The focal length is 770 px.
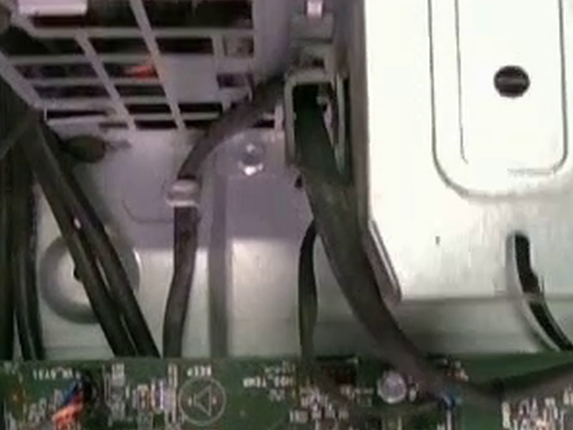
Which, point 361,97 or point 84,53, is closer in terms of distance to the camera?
point 361,97

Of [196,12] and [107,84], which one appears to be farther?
[107,84]

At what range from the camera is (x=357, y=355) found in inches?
7.92

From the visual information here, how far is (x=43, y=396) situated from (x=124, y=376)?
2.2 cm

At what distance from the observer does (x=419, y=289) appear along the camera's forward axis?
124 mm

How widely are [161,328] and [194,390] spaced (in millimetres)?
25

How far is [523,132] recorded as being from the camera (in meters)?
0.129

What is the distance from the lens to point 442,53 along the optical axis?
0.431 feet

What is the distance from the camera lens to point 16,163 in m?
0.219

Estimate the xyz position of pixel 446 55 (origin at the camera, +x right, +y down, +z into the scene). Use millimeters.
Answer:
(26, -26, 131)

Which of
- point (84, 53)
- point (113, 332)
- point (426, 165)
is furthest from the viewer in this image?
point (113, 332)

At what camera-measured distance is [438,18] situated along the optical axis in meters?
0.132

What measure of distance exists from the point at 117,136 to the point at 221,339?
0.064 m

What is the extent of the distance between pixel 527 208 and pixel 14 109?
0.133 metres

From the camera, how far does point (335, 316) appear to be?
21.5cm

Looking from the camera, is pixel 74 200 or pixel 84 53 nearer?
pixel 84 53

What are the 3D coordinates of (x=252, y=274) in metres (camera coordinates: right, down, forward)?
(-0.010, 0.017, 0.219)

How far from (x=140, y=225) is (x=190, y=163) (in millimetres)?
23

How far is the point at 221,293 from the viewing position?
21.8 cm

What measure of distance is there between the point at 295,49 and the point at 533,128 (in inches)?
2.12

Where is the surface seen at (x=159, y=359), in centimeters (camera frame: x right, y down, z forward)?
(-3.4, 3.8, 20.1)

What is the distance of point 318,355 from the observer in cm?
21.1

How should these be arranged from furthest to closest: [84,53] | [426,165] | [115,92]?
[115,92] > [84,53] > [426,165]
